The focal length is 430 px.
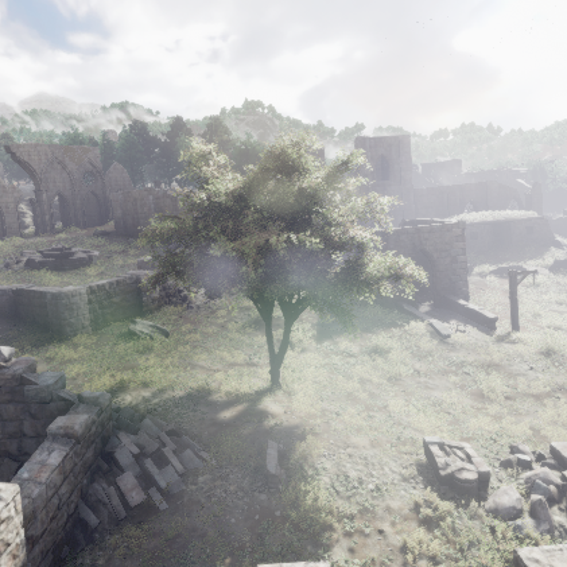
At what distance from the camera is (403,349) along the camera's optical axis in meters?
20.7

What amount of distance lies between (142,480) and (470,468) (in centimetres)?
878

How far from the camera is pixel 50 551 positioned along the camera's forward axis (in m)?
9.77

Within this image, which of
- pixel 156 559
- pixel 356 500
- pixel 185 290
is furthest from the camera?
pixel 185 290

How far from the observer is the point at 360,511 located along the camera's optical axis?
38.2 feet

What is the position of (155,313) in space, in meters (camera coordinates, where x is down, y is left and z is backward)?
(1.58, 7.58, -26.12)

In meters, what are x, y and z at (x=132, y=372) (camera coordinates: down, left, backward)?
(3.49, 6.16, -18.35)

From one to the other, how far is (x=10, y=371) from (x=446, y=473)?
11.9 metres

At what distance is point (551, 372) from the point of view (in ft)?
59.5

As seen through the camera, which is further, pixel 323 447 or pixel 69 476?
pixel 323 447

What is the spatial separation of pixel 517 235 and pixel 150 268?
33.2m

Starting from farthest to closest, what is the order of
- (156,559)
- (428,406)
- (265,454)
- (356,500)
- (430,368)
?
(430,368)
(428,406)
(265,454)
(356,500)
(156,559)

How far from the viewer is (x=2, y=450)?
40.0 ft

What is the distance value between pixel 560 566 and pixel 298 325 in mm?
16199

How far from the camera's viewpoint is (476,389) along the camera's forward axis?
1767cm

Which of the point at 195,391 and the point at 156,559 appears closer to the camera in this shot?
the point at 156,559

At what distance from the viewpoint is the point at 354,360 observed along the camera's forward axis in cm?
2022

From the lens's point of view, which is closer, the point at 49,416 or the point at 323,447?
the point at 49,416

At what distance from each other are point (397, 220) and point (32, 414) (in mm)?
41601

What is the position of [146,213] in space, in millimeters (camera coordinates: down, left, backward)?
(-7589, 14443, -44930)

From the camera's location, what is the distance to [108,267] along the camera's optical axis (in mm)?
34933

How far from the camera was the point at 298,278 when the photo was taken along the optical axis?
1386 cm

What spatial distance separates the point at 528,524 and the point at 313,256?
8865 mm
